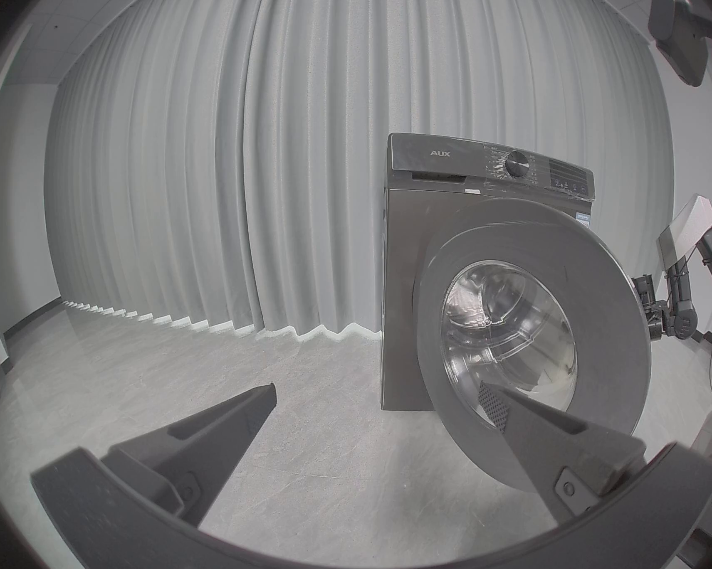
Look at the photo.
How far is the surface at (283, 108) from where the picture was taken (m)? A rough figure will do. 0.77m.
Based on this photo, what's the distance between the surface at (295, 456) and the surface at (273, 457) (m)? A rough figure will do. The distance is about 0.07m.
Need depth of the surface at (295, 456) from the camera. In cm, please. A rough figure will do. Roughly 56cm from the viewpoint.
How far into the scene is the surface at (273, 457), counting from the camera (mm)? Somewhere near 547mm.
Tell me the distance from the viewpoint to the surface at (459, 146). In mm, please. About 388mm.
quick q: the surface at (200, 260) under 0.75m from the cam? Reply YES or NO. NO
